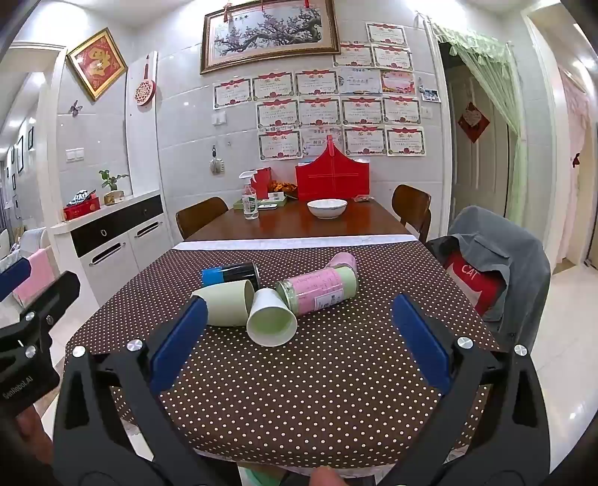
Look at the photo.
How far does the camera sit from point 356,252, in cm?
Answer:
Roughly 61.3 centimetres.
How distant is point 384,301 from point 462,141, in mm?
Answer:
Looks like 2376 millimetres.
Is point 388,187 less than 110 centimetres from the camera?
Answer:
no
